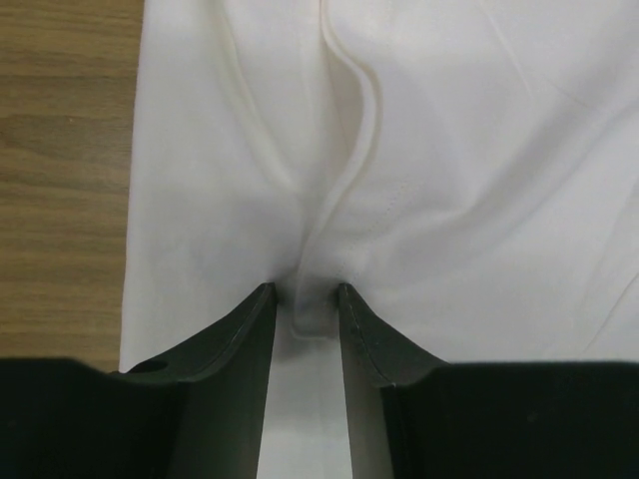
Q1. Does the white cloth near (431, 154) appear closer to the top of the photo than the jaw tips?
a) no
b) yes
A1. b

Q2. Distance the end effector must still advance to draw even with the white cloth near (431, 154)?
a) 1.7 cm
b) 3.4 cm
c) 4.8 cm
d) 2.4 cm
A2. b

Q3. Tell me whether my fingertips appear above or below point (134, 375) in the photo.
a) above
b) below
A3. a

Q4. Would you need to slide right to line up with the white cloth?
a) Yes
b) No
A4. a

